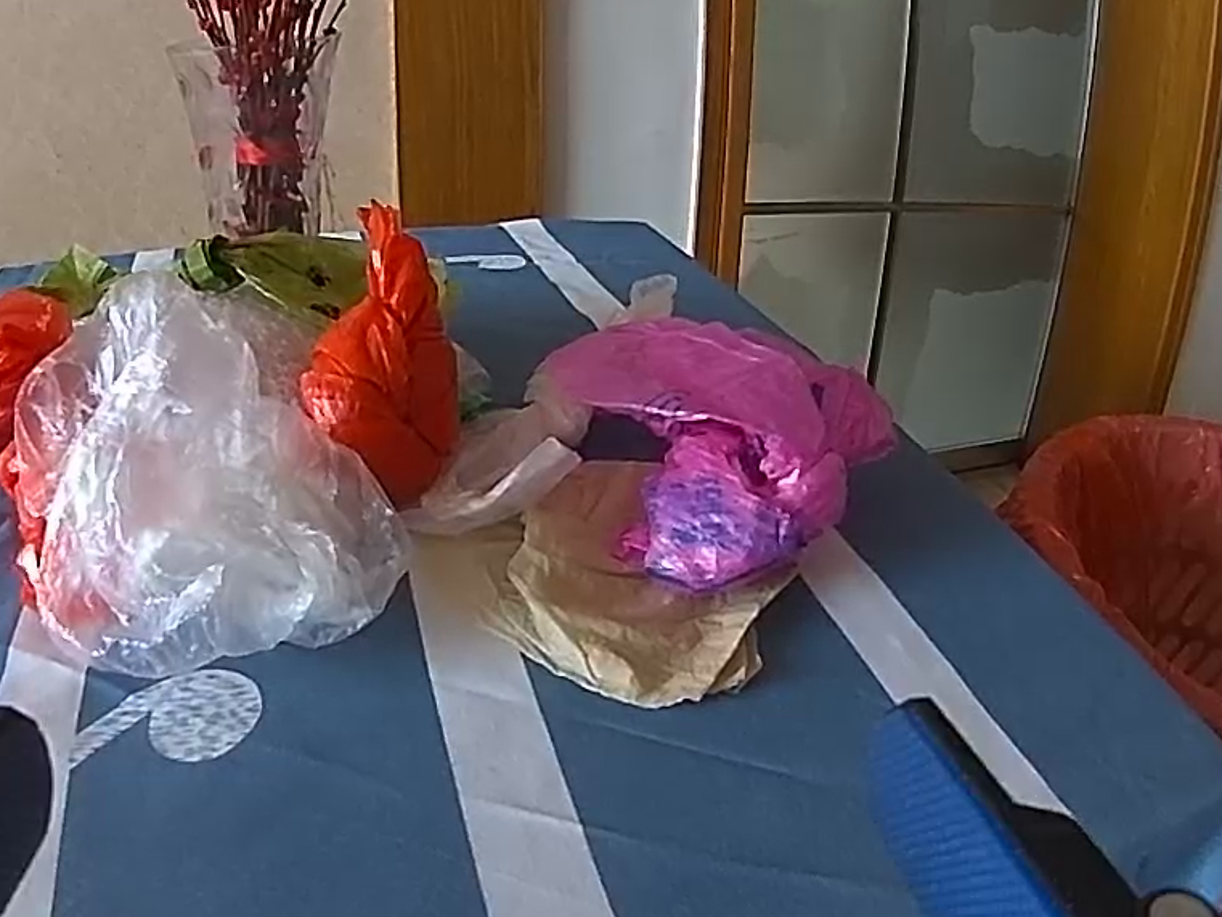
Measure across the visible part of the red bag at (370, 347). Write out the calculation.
True size ≈ 5.2 cm
Edge pixels: (325, 331), (456, 379)
Apparent size = sqrt((456 - 325)^2 + (379 - 331)^2) = 140 px
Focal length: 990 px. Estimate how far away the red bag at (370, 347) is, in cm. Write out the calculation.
Distance = focal length * true size / apparent size = 990 * 5.2 / 140 = 36.8 cm
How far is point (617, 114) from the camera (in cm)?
107.8
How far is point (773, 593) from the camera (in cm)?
30.7
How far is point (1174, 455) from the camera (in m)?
0.44
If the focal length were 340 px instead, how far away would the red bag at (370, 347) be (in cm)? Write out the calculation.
Distance = focal length * true size / apparent size = 340 * 5.2 / 140 = 12.6 cm
